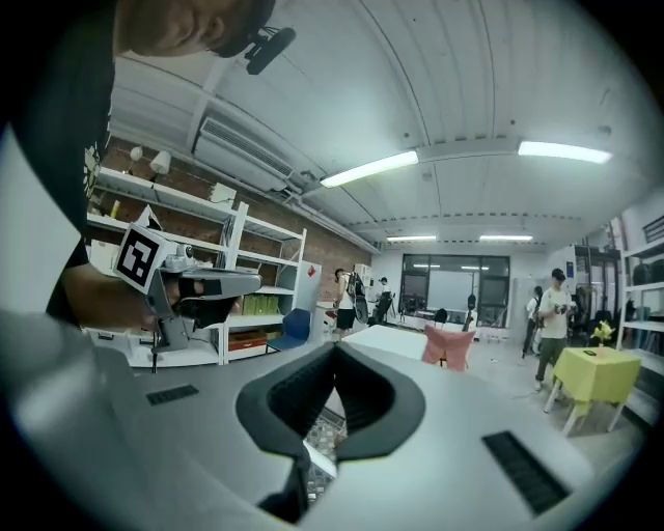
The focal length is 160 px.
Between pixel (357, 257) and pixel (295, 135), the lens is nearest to pixel (295, 135).
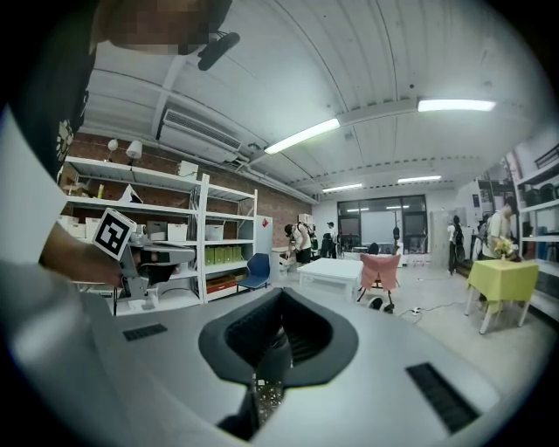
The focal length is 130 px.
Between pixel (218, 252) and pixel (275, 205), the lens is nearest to pixel (218, 252).
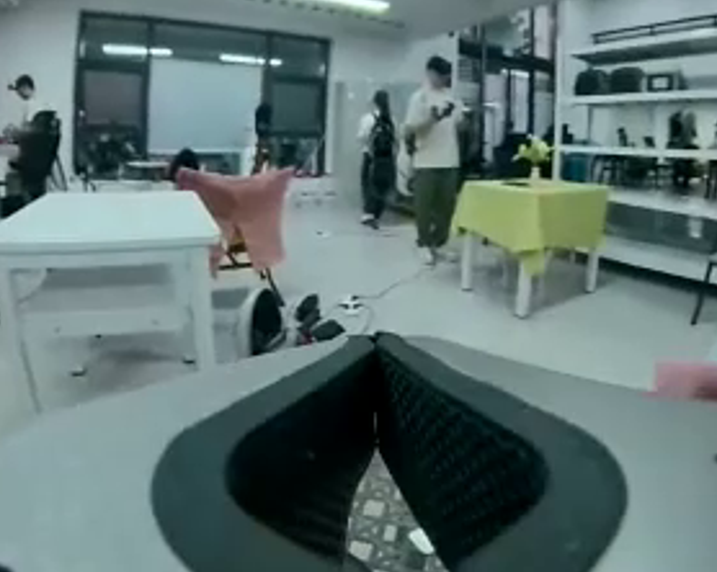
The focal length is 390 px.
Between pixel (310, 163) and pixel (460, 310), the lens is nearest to pixel (460, 310).
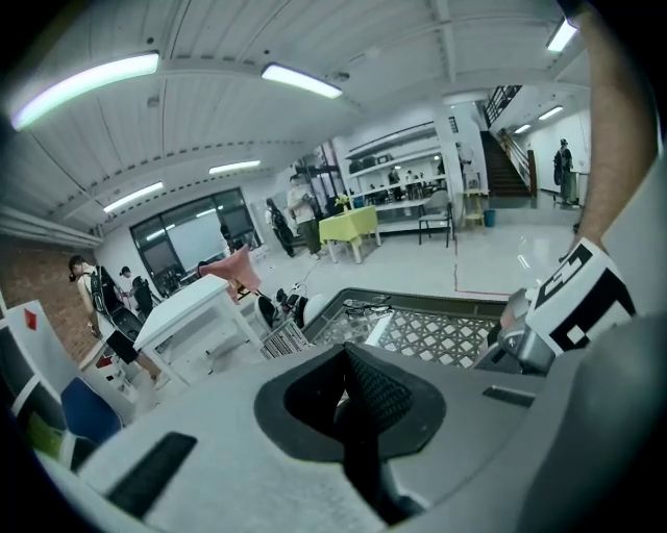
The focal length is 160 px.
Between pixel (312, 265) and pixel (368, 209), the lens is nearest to pixel (368, 209).
